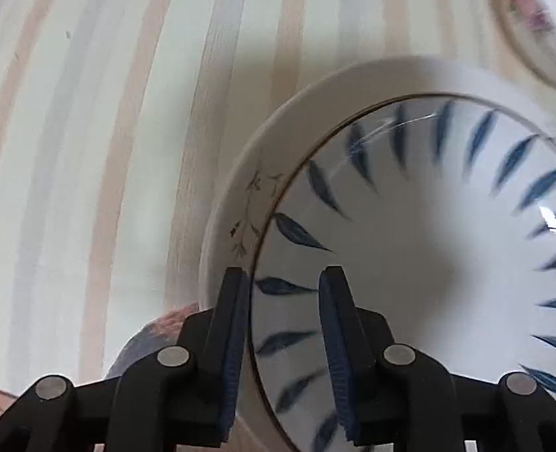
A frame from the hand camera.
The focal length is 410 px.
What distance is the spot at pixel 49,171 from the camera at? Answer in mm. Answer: 180 millimetres
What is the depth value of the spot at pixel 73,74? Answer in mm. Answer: 187 millimetres
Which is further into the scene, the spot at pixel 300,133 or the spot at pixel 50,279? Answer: The spot at pixel 50,279
